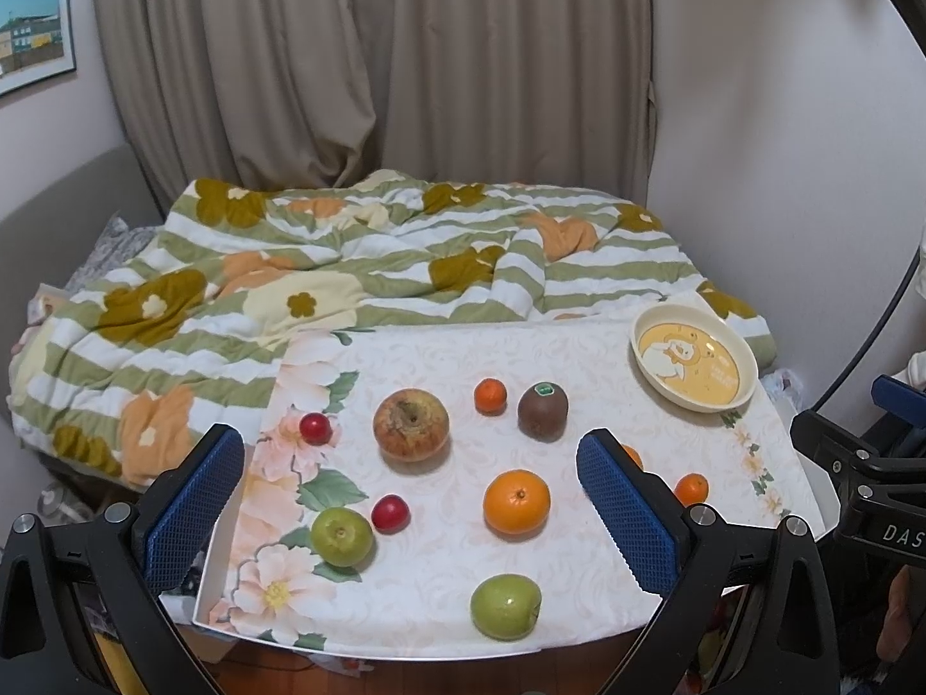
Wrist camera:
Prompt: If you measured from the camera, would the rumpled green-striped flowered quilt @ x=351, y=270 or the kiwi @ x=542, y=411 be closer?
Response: kiwi

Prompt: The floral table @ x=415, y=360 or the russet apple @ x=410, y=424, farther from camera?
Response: floral table

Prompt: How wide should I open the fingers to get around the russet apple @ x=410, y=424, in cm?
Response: 7.1

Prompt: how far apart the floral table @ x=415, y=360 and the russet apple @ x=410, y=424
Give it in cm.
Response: 14.6

